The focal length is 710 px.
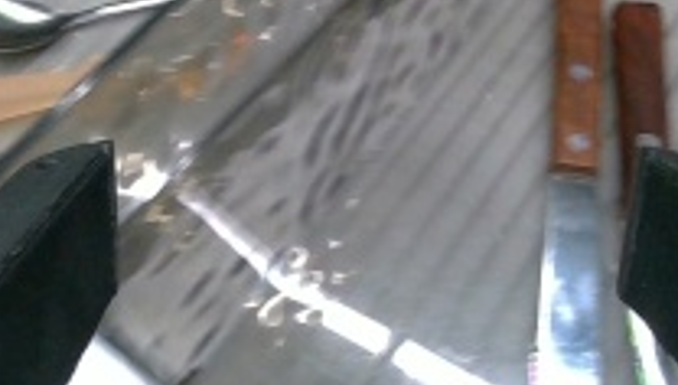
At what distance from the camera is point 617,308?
0.203 meters

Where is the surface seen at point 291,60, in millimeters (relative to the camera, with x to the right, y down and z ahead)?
(-11, -31, 162)

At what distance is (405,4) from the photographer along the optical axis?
0.201 meters

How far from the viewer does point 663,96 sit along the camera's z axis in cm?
22.7

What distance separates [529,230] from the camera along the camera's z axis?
216 millimetres

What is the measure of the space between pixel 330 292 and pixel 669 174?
13.1 cm

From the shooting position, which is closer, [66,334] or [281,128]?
[66,334]

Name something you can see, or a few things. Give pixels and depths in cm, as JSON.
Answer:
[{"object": "spoon", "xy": [1, 17], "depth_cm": 24.9}]

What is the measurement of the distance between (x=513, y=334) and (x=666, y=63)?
116mm

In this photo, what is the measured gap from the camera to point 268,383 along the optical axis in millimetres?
197

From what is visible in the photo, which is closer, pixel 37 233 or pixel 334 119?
pixel 37 233

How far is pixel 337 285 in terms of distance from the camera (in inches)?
8.27

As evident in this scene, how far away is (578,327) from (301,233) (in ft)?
0.268

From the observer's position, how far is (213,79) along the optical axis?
0.198 metres

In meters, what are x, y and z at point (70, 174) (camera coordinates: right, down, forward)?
(-0.033, -0.002, 0.085)

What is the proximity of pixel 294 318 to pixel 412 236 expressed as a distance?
0.043 meters

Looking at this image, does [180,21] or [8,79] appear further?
[8,79]

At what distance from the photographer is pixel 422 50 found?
22.9 cm
